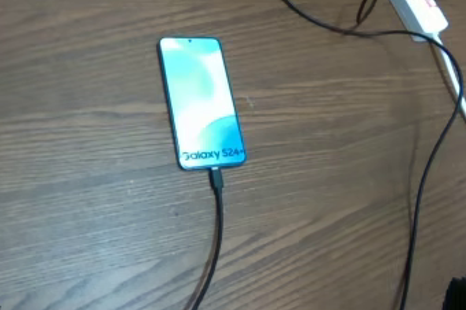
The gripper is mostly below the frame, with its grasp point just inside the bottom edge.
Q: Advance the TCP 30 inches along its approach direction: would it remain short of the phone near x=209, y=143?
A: No.
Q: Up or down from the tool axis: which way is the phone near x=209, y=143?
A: Down.
